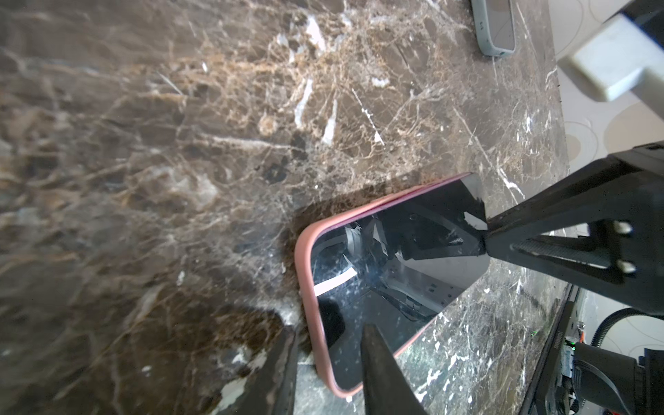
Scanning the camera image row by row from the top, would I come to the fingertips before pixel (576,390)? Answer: yes
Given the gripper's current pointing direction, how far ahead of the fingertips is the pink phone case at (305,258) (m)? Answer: 0.010 meters
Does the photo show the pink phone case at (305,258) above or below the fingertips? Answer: above
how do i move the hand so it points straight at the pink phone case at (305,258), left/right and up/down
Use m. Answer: left 0.008 meters, up 0.032 meters
